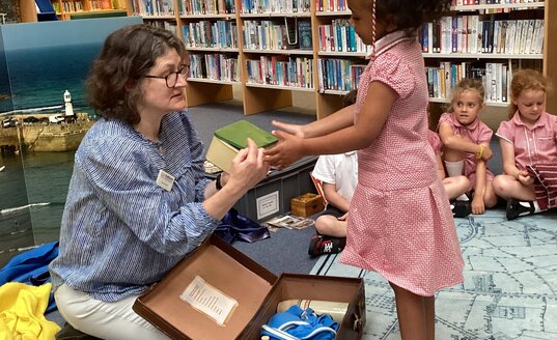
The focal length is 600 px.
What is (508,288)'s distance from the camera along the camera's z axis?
243 cm

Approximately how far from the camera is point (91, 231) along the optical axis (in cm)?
201

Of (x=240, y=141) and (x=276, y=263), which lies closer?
(x=240, y=141)

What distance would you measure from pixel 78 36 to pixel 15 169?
749 mm

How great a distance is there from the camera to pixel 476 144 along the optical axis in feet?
11.0

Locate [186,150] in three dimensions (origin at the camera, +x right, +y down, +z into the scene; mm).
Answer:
(-336, -71, 2199)

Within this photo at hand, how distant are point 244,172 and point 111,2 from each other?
10.3 metres

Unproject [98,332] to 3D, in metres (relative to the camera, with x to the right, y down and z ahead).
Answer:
(-0.61, 0.55, 2.09)

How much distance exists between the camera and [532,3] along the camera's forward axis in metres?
3.99

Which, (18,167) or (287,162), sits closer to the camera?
(287,162)

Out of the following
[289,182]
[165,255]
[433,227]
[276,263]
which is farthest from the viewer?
[289,182]

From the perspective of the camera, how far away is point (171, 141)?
2143 mm

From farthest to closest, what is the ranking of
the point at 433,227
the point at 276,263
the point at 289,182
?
the point at 289,182 > the point at 276,263 > the point at 433,227

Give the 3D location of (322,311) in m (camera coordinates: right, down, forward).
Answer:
(0.16, 0.51, 2.15)

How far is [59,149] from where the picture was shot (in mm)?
3251

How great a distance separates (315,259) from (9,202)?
5.08ft

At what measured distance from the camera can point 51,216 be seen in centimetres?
322

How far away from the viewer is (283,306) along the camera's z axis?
7.20ft

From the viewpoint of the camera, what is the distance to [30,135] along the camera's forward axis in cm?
313

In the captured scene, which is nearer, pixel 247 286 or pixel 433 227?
pixel 433 227

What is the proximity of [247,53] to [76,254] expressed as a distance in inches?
186

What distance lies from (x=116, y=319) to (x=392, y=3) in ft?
4.41

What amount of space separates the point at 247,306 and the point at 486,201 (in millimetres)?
1771
